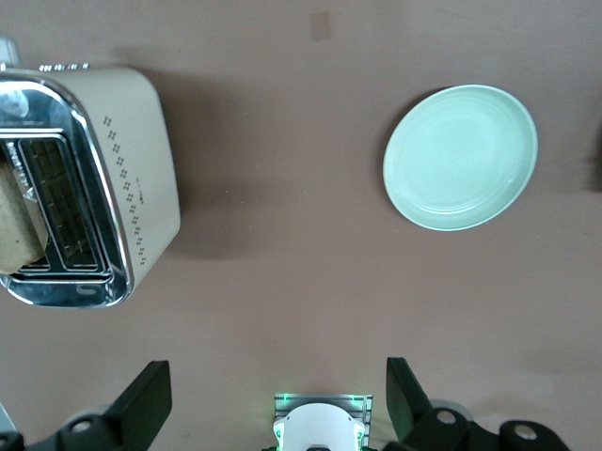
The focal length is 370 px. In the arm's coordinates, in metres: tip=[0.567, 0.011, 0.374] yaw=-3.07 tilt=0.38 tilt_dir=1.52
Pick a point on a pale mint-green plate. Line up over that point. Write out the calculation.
Pale mint-green plate: pixel (461, 155)
Where the gripper would land: (308, 150)
Offset right in the picture ≈ 0.207 m
Offset up in the picture ≈ -0.006 m
Picture right, in the arm's axes = (cos(yaw), sin(yaw)) = (cos(-3.07), sin(-3.07)) = (-0.997, -0.072)
Picture up, in the arm's axes = (-sin(yaw), cos(yaw)) = (0.072, -0.997)
Move = offset right * picture right + offset up * picture up = 0.207 * (-0.997, -0.072) + (-0.006) * (0.072, -0.997) = (-0.207, -0.009) m
New position = tip + move = (0.567, 0.011) + (-0.207, -0.009) = (0.360, 0.002) m
Length of the move = sqrt((-0.207)^2 + (-0.009)^2) = 0.207 m
Already lined up (within 0.02 m)? 0.207 >= 0.02, so no
